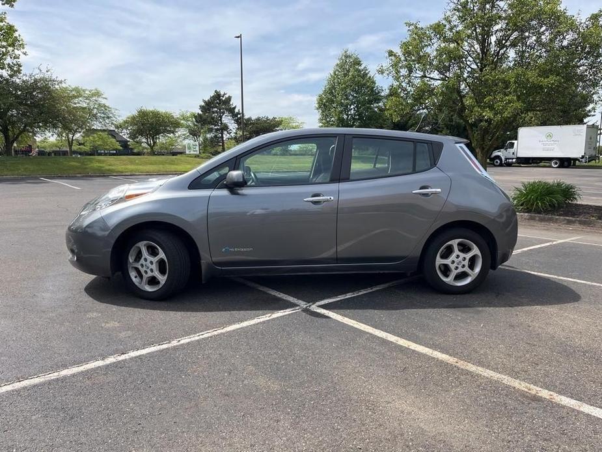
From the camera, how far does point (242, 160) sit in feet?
13.9

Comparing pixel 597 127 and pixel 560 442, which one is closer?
pixel 560 442

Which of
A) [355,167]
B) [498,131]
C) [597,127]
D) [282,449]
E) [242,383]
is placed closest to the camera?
[282,449]

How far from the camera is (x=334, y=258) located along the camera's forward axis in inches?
169

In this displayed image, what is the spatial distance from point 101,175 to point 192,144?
2918 centimetres

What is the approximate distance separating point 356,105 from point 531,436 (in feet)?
165

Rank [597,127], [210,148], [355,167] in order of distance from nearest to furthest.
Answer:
[355,167] → [597,127] → [210,148]

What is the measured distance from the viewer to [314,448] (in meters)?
2.20

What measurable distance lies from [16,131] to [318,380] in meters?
42.4

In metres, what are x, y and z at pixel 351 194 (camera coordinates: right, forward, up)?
(0.48, 4.20, 0.30)

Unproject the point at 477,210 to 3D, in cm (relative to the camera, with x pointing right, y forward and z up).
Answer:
(175, 434, 15)

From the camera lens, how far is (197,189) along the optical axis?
4.14 meters

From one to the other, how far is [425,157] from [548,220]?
6.18 metres

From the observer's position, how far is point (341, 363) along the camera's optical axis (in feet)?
10.0

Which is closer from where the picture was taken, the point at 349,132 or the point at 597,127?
the point at 349,132

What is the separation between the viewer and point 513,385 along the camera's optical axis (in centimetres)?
279

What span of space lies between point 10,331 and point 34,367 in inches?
30.3

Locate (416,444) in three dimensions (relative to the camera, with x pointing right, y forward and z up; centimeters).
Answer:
(59, 224, -112)

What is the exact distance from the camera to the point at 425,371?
9.70ft

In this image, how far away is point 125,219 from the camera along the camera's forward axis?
13.3 ft

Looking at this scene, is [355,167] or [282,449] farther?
[355,167]

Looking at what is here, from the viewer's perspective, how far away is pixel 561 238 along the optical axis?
25.3 feet

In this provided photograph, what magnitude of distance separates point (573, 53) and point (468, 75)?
408 centimetres
